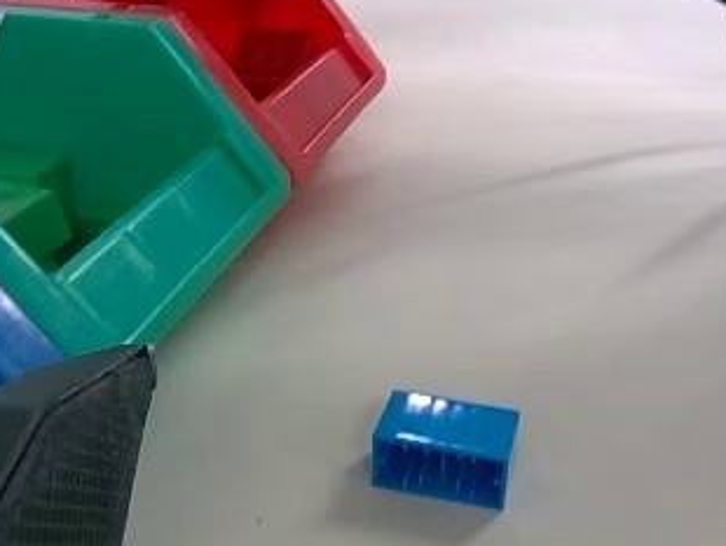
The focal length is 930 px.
Q: Estimate the depth separation of point (263, 301) relative to point (300, 544). Tell me briefly.
A: Something like 9.0 centimeters.
Q: Which of the blue block at (448, 448) and point (244, 202) is at the front, depth-wise? Answer in a sentence.
A: The blue block at (448, 448) is in front.
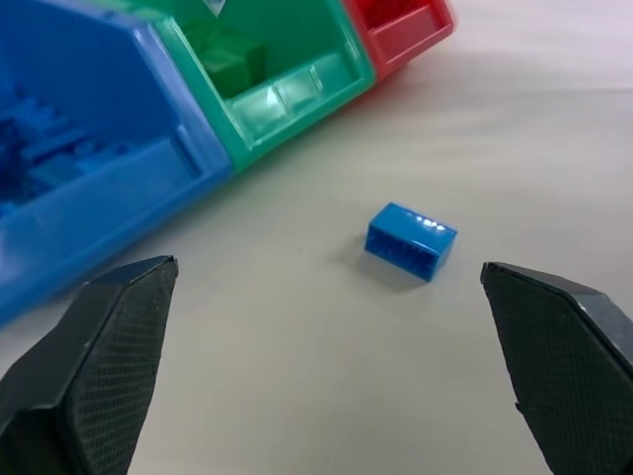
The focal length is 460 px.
Q: Estimate the depth separation of point (235, 73) relative to point (309, 269). Tell me briefly.
A: Something like 7.1 centimeters.
Q: Which of the blue block at (411, 240) and point (36, 203) is at the front, depth-wise? Answer in a sentence.
A: Point (36, 203) is in front.
